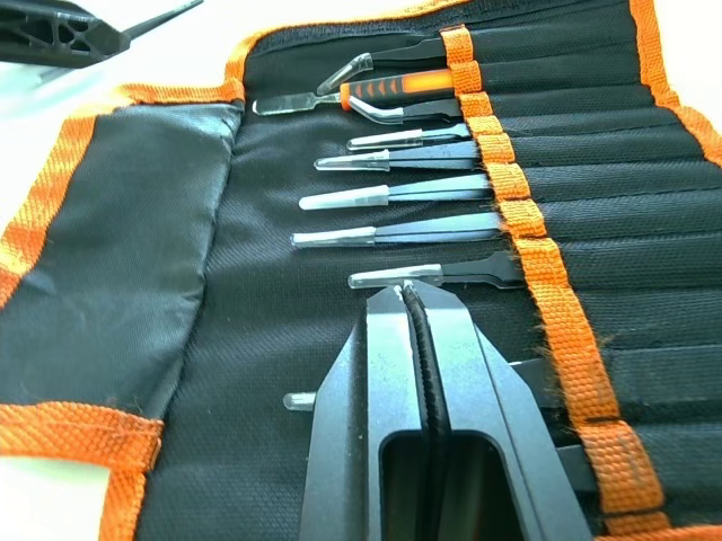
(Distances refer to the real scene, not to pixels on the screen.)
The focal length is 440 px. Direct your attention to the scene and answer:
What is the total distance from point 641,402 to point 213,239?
113mm

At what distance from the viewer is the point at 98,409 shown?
0.090 metres

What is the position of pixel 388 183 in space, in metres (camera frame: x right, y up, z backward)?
(0.008, 0.027, -0.141)

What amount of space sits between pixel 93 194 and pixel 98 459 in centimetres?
7.8

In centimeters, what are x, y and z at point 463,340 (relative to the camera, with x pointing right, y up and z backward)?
(1.7, -1.2, -7.4)

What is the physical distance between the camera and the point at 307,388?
0.097 m

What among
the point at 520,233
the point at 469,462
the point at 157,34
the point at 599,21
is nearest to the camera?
the point at 469,462

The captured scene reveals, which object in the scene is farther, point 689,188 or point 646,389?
point 689,188

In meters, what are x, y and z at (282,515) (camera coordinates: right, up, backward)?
(-0.015, -0.046, -0.081)

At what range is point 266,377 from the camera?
10.0 cm

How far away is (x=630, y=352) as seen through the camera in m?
0.093

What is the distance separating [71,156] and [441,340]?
12.7 centimetres

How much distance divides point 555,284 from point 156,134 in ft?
0.425

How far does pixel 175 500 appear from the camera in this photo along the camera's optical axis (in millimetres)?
84

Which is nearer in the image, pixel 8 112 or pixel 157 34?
pixel 8 112

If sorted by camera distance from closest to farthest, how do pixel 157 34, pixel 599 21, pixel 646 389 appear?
pixel 646 389 < pixel 599 21 < pixel 157 34

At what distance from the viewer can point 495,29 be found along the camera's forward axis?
17.0 centimetres

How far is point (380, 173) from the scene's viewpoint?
14.3 cm

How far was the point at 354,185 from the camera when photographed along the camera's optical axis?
0.463 feet

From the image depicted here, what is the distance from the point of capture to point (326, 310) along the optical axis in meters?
0.111

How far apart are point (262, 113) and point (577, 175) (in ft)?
0.379

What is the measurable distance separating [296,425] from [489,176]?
8.7cm

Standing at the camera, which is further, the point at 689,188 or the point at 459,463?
the point at 689,188
